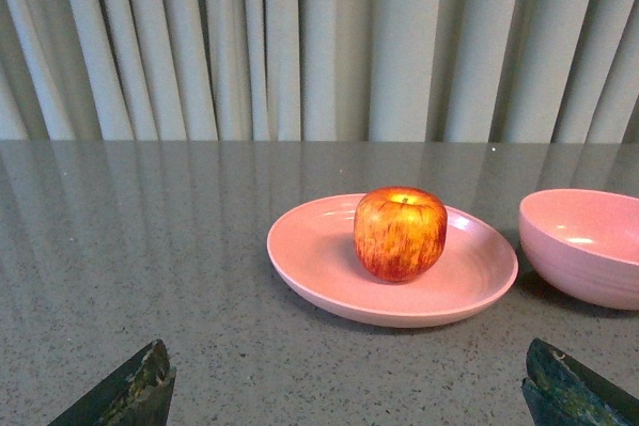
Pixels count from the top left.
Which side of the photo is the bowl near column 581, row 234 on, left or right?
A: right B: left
A: right
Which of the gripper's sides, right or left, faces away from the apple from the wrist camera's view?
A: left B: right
A: left
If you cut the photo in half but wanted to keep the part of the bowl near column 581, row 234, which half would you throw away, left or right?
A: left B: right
A: left
